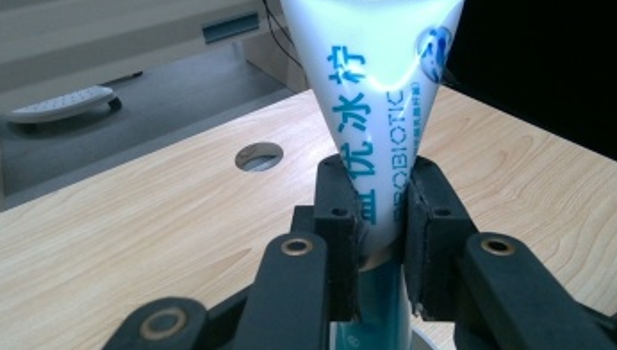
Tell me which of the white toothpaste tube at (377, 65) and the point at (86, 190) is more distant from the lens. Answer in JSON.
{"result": "point at (86, 190)"}
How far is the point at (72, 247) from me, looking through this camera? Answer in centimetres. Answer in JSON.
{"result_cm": 33.1}
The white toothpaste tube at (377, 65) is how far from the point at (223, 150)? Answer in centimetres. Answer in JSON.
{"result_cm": 35.1}
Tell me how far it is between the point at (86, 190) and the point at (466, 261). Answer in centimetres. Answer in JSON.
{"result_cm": 40.0}
